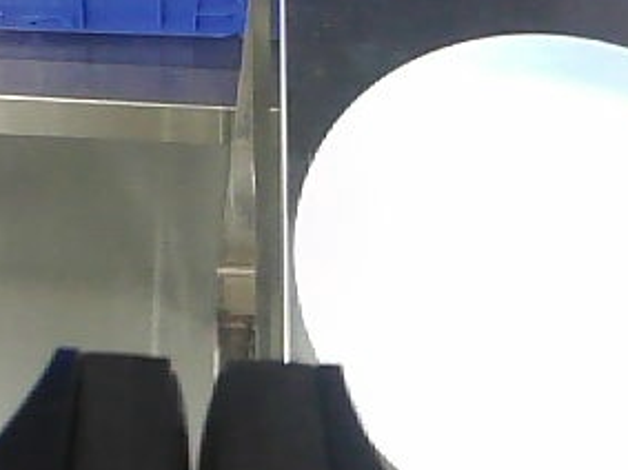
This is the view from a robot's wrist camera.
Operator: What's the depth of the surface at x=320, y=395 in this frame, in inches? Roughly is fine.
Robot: 4in
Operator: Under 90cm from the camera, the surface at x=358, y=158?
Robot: Yes
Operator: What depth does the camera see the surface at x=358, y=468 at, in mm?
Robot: 100mm
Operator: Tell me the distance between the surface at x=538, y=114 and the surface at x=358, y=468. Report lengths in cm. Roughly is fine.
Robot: 32cm
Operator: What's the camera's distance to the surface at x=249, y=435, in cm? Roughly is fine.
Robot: 10cm
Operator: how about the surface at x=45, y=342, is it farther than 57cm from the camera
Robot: Yes
